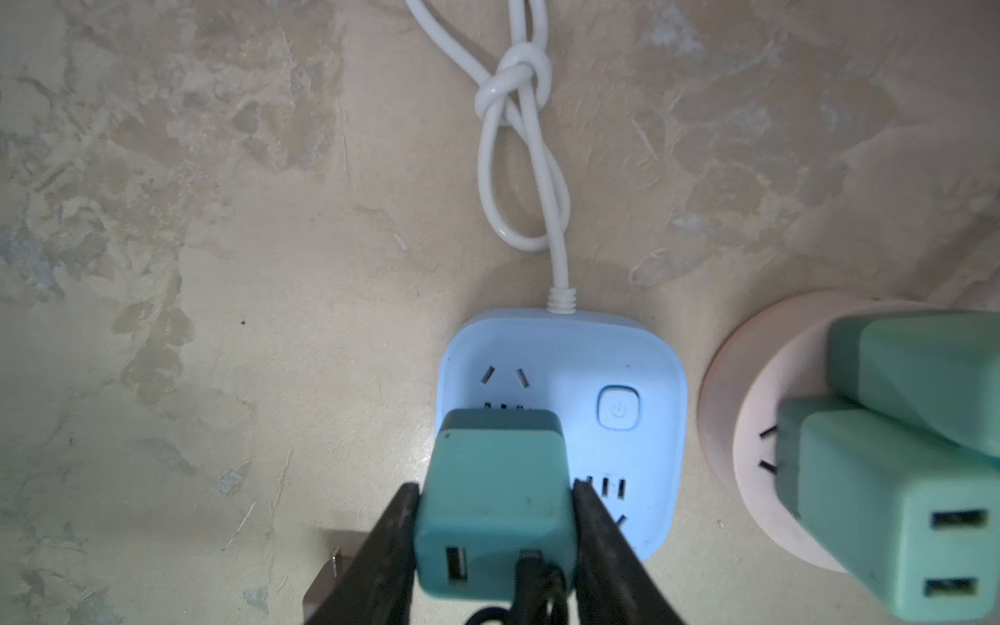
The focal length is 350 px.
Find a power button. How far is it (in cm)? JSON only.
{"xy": [618, 410], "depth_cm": 13.4}
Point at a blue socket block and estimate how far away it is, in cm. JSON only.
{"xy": [652, 460], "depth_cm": 13.6}
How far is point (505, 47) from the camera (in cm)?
14.7
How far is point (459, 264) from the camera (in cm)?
16.3
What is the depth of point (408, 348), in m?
0.172
